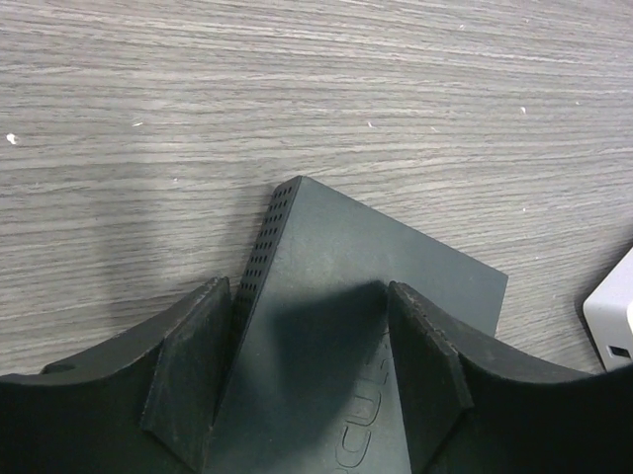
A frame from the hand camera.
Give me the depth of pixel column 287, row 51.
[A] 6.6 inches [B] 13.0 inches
A
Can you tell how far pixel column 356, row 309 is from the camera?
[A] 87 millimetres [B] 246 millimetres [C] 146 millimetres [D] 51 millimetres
C
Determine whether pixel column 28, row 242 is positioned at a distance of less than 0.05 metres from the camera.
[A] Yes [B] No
B
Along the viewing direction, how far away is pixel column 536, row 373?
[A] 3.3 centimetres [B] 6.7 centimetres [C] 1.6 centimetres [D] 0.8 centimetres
B
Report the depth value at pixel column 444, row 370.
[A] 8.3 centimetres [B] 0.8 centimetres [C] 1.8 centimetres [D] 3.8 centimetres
A
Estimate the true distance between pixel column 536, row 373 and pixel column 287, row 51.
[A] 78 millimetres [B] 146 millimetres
B
